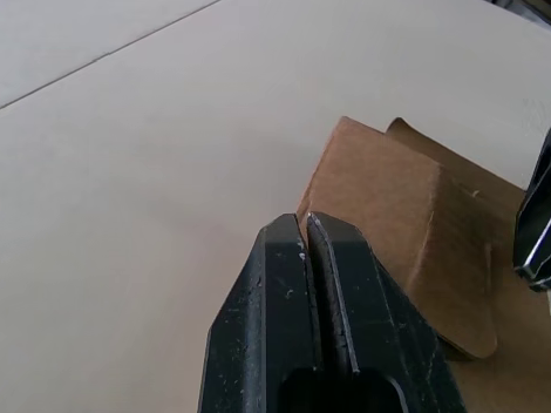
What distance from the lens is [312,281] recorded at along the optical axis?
7.1 centimetres

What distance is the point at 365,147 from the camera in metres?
0.133

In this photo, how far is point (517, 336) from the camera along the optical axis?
0.107m

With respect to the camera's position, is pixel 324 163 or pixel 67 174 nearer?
pixel 324 163

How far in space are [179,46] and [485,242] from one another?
0.218 metres

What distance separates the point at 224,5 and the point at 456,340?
303mm

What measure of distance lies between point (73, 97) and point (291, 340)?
0.657 ft

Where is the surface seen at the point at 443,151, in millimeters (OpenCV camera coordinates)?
(56, -18, 156)

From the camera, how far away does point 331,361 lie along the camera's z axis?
6.1 centimetres

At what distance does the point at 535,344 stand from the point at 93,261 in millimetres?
132

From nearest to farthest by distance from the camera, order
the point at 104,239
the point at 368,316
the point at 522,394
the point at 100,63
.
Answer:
the point at 368,316, the point at 522,394, the point at 104,239, the point at 100,63

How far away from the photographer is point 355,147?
13.2 centimetres

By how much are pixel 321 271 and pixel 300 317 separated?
0.012m

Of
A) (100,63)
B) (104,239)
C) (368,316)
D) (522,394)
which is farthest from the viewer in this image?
(100,63)

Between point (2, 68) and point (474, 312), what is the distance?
0.231 meters

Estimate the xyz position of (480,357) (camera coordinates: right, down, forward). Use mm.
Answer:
(43, 32, 100)

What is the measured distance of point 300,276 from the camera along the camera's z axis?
6.9 cm

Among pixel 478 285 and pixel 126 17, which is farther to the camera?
pixel 126 17

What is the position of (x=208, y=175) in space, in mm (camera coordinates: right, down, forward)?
(-29, -14, 200)

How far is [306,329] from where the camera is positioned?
0.061 m

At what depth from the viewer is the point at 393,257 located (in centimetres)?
10.8

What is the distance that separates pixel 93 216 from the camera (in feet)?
0.564

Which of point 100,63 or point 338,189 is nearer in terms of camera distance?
point 338,189
